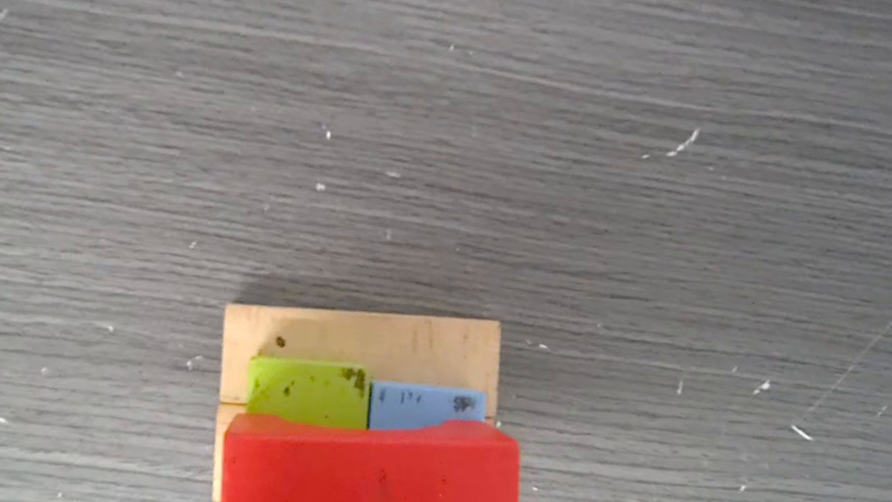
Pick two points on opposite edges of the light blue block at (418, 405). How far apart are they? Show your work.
Real size ≈ 2.9 cm
Endpoints: (369, 405), (485, 405)
Apparent size = 485 − 369 = 116 px
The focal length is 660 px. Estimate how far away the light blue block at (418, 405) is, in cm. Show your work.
Distance from the camera = focal length × real size / apparent size = 660 × 2.9 / 116 = 16.5 cm
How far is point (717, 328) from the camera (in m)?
0.194
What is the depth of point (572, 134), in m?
0.191
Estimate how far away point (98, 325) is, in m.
0.185
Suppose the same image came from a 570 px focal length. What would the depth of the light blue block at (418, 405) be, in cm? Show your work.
Distance from the camera = focal length × real size / apparent size = 570 × 2.9 / 116 = 14.2 cm
